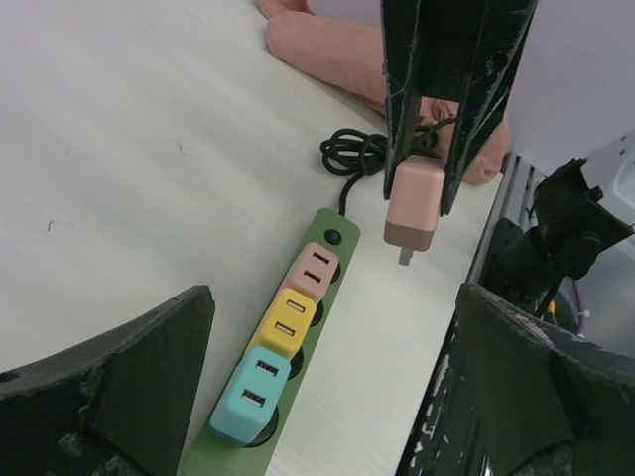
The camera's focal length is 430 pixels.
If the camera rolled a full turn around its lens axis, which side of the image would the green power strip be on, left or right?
left
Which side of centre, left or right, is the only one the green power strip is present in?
left
